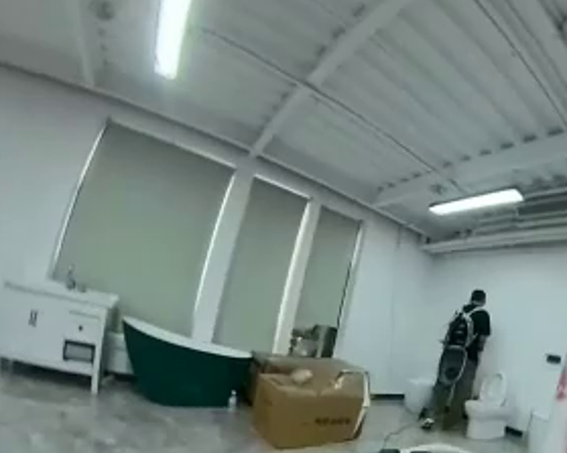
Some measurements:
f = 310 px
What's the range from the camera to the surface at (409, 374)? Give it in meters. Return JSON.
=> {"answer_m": 4.20}
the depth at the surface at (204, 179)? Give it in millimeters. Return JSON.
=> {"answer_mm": 3936}
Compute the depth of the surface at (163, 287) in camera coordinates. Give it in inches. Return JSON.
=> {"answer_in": 142}
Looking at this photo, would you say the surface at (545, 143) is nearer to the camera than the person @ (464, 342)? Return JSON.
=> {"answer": true}
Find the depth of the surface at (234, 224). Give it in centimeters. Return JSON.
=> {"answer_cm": 393}
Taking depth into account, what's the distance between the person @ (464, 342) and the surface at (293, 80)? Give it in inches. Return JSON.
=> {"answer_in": 130}
